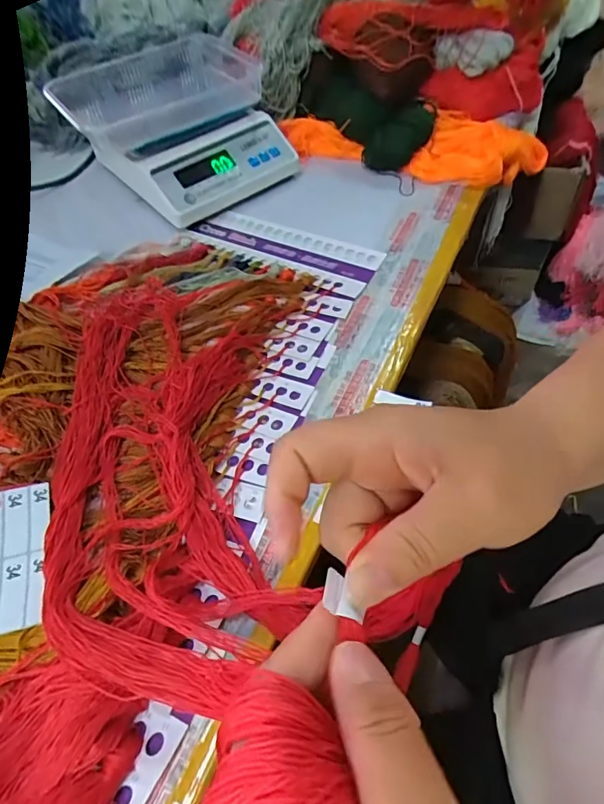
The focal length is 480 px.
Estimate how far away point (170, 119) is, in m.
0.595
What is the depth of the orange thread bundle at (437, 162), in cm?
63.2
